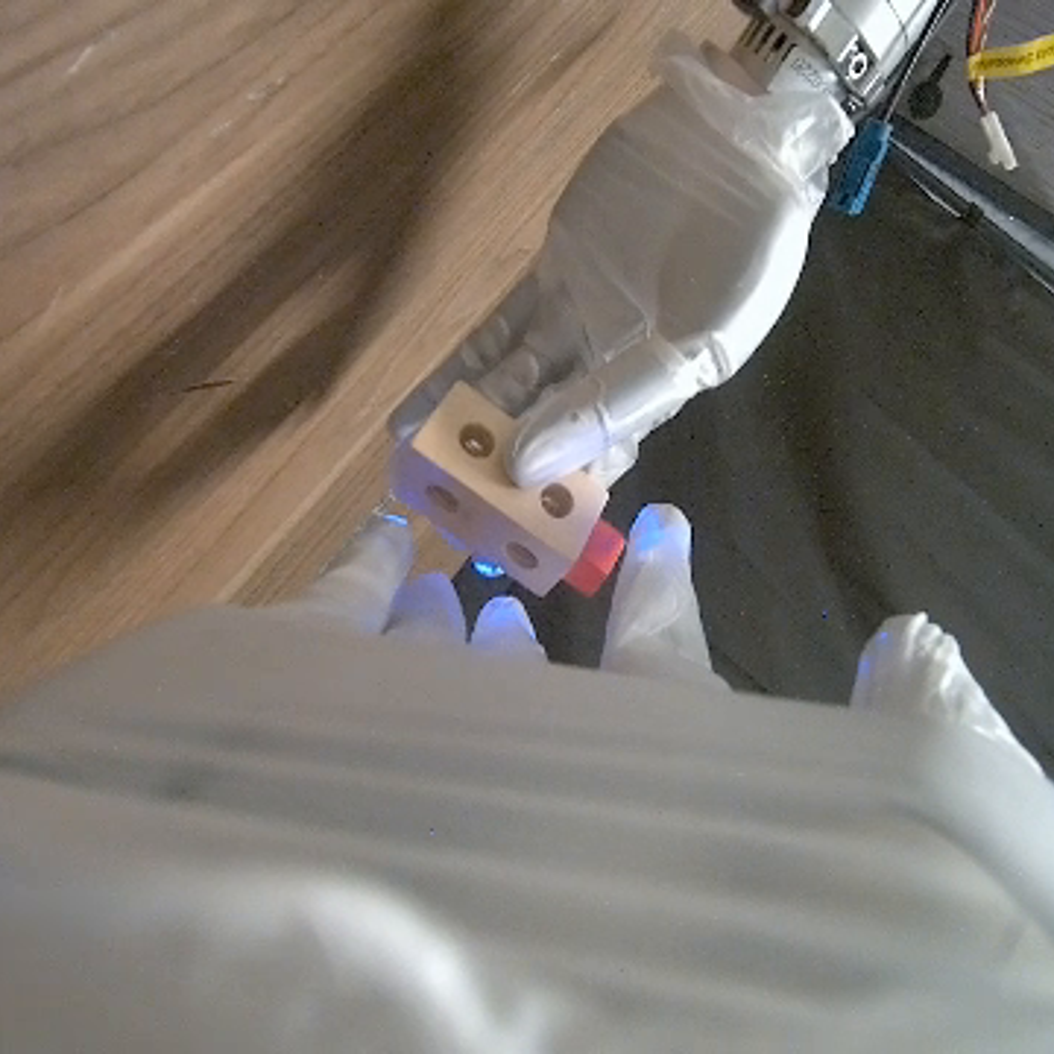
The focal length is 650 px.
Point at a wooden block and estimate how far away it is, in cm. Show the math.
Location: (522, 528)
Endpoints: (419, 431), (581, 551)
Span in pixels = sqrt((581 - 419)**2 + (551 - 431)**2) = 202 px
Actual span ~ 6.1 cm
Distance from the camera = focal length * actual span / span in pixels = 650 * 6.1 / 202 = 19.6 cm
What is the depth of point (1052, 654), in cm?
79.5
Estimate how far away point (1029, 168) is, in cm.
180.2
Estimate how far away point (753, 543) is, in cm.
78.4
